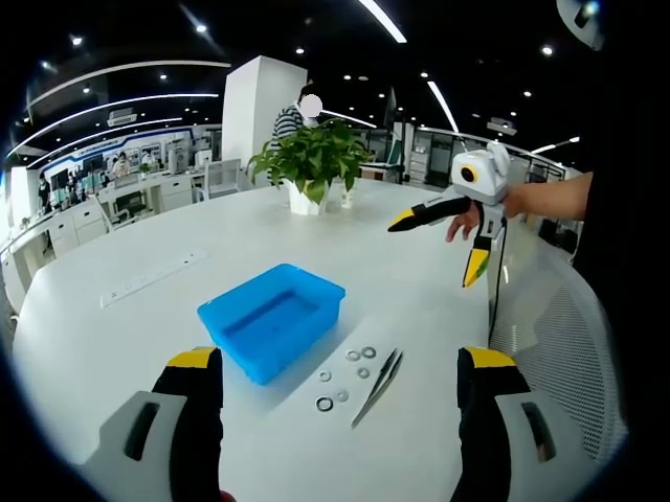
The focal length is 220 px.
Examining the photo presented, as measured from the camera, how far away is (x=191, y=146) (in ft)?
14.04

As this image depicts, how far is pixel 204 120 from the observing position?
4.31 metres

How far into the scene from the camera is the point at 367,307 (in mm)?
346

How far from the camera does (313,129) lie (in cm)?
66.8

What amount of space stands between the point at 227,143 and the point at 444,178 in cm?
523.0

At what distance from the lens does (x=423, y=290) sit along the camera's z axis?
1.300 ft

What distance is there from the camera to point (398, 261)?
49.4 centimetres

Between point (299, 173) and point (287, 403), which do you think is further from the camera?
point (299, 173)

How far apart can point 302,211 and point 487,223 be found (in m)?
0.63

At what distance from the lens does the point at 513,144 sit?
398.4 cm

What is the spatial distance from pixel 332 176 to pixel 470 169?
501 mm

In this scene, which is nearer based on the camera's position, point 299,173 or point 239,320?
point 239,320

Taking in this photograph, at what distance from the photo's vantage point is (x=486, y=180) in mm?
228

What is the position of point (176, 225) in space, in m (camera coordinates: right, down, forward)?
(-0.575, -0.093, 0.624)

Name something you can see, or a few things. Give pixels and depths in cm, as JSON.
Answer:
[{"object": "container", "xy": [283, 350], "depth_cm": 21.4}, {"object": "tweezers", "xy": [378, 384], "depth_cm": 21.8}]

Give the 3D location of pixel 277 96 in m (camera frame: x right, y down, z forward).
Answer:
(-0.937, -2.371, 2.686)

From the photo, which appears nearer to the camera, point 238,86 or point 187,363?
point 187,363

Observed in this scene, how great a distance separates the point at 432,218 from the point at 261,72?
3.50 meters
